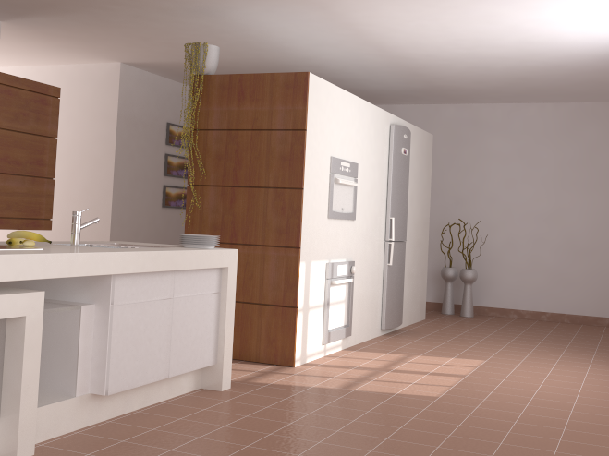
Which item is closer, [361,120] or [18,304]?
[18,304]

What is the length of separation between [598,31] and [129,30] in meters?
3.68

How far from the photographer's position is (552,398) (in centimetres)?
502

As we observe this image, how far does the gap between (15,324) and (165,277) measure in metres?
1.03

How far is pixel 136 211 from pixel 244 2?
11.5 feet

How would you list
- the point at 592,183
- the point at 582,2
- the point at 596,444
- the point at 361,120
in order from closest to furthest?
the point at 596,444 < the point at 582,2 < the point at 361,120 < the point at 592,183

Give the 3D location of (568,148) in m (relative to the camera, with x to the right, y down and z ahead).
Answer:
(3.01, -0.91, 9.42)

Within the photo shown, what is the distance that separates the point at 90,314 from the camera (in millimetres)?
3699

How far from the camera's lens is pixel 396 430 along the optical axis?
401 cm

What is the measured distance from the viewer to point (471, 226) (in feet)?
32.2

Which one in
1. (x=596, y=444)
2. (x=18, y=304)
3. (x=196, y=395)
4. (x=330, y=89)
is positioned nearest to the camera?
(x=18, y=304)

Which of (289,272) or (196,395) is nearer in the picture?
(196,395)

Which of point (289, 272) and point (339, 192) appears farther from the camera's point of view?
point (339, 192)

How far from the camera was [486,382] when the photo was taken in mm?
5410

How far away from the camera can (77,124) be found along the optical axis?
8336mm

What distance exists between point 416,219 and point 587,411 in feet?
12.8

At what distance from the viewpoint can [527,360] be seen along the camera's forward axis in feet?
21.2

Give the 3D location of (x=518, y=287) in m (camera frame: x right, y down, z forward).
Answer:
(2.47, 0.68, 9.61)

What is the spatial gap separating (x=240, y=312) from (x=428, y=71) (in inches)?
137

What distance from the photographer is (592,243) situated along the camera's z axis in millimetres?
9318

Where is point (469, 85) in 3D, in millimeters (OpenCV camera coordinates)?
(1730, -1497, 8583)

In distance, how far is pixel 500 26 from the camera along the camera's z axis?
6.05 metres

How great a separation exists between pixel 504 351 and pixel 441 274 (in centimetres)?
280
